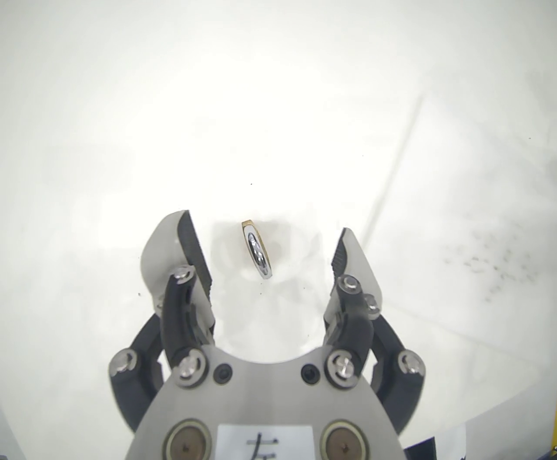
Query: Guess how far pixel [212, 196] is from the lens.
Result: 17.7 cm
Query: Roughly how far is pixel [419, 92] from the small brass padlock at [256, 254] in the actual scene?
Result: 21.7 cm
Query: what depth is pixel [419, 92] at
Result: 18.9 cm
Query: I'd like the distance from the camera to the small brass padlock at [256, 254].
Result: 14.9 cm
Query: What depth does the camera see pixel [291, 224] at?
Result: 18.3 cm
